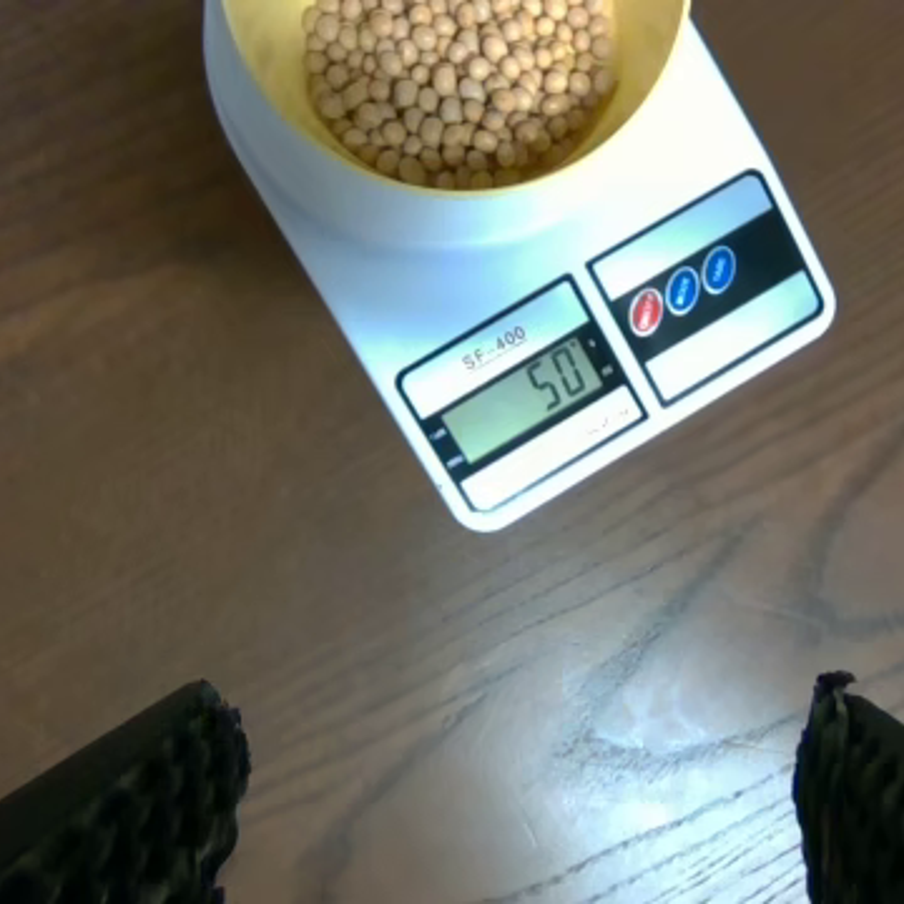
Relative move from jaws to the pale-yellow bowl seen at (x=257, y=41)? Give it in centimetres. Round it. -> Approximately 7 cm left, 8 cm up and 16 cm forward.
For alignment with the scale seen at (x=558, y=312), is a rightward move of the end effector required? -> yes
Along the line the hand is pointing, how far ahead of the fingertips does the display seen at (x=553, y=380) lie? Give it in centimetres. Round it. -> Around 18 cm to go.
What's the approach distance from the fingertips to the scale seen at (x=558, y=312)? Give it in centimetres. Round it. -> 19 cm or so.
